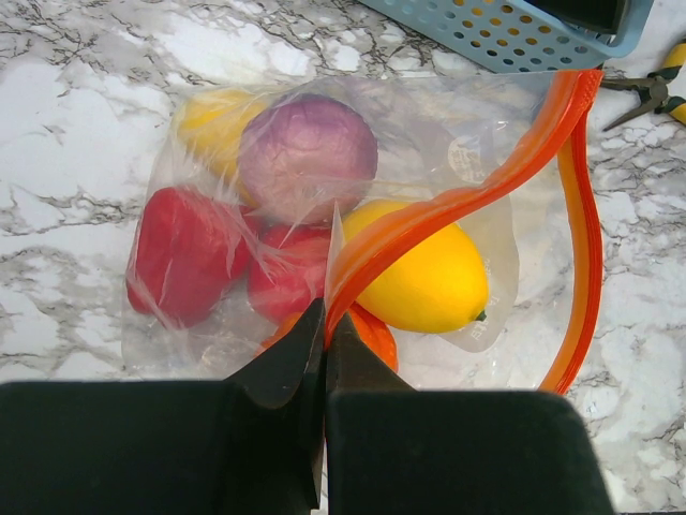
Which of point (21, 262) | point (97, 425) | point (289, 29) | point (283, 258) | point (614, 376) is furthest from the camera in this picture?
point (614, 376)

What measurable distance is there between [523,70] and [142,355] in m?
0.37

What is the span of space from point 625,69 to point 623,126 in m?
0.05

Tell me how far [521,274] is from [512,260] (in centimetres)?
1.4

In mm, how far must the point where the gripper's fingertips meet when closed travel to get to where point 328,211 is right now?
104

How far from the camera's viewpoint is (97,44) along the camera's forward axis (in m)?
0.30

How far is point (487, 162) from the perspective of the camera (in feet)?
1.12

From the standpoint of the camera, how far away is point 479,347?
338mm

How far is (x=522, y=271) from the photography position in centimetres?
34.7

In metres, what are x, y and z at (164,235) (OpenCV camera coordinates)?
(-0.106, -0.016, 0.244)

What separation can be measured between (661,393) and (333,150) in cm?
35.8

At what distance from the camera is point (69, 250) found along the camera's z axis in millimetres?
294

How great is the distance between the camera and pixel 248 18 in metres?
0.32

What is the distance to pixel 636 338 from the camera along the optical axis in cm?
36.2

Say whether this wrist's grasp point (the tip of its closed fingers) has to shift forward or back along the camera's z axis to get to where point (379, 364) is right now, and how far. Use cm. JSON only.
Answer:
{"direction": "back", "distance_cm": 5.9}

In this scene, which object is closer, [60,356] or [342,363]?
[342,363]

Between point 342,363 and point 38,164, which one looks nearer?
point 342,363

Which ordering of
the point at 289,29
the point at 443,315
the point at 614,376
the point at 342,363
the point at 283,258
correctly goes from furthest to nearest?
the point at 614,376 > the point at 289,29 > the point at 283,258 > the point at 443,315 > the point at 342,363

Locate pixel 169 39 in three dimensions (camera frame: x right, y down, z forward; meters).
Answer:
(-0.132, -0.167, 0.311)

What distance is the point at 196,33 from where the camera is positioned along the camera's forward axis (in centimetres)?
31.4

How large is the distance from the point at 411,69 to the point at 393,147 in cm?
6.8

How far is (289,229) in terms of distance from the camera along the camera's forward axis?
24.5 cm

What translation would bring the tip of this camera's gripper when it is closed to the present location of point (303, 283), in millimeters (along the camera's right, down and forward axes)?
(-17, -7, 87)

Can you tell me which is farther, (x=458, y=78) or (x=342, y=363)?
(x=458, y=78)

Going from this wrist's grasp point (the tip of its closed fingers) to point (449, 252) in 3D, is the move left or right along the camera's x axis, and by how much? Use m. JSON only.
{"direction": "right", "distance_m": 0.059}

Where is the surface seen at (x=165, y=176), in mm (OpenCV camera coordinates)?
(-125, -60, 290)

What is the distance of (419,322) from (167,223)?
6.07 inches
